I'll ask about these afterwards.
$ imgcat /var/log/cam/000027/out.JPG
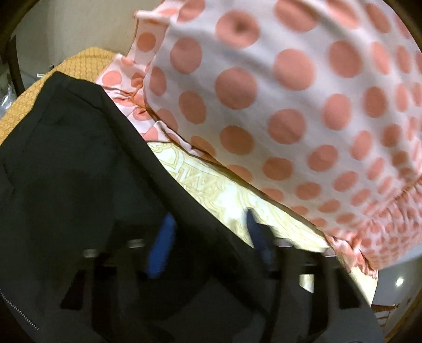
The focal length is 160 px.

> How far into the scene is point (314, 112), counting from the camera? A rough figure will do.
about 9 cm
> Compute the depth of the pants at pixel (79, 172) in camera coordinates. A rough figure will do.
about 10 cm
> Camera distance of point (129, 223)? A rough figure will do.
about 10 cm
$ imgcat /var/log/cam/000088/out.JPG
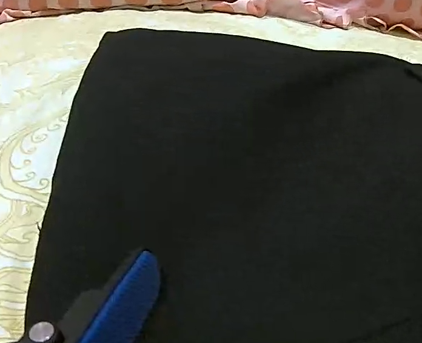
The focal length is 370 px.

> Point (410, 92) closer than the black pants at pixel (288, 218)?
no
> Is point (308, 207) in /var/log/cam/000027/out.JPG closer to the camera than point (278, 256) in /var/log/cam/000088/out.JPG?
no
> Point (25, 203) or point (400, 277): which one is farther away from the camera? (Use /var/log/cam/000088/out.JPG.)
point (25, 203)
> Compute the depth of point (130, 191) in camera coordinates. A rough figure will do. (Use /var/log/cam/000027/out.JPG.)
about 12 cm
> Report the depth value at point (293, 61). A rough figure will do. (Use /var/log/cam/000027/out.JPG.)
about 7 cm
